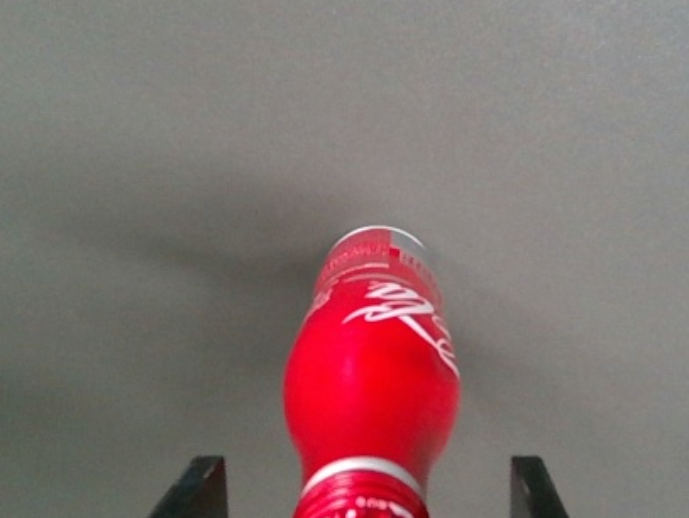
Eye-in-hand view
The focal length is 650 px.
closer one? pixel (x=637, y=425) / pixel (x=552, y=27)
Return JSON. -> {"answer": "pixel (x=552, y=27)"}
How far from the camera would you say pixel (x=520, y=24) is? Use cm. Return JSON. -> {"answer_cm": 26.6}
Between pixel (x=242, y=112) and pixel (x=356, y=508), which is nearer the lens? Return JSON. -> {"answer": "pixel (x=356, y=508)"}
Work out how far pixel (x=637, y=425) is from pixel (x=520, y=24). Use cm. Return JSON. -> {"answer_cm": 19.7}
